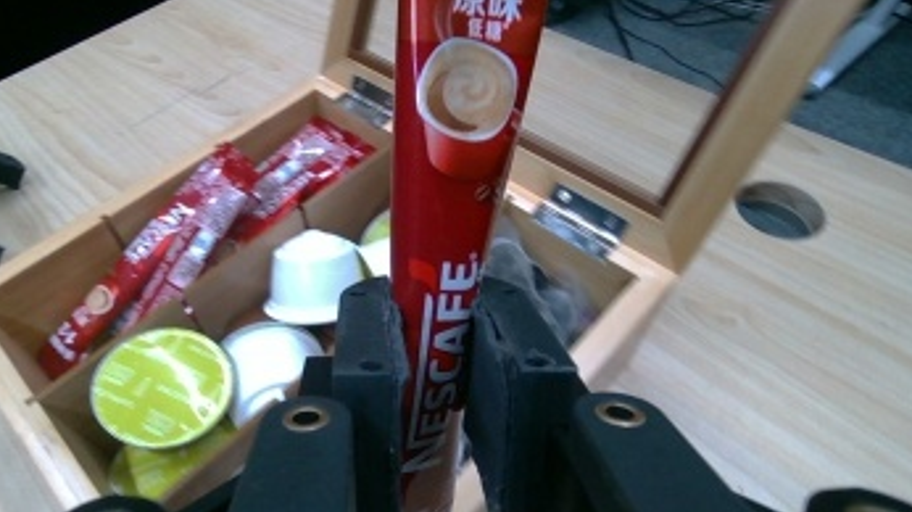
Q1. Could you work out the distance between the lid seen at x=164, y=373 and the box seen at x=615, y=223 in metres? Digits only.
A1. 0.199

Q2. Ignore everything else; how wide is the lid seen at x=164, y=373 in metres? Digits only.
A2. 0.052

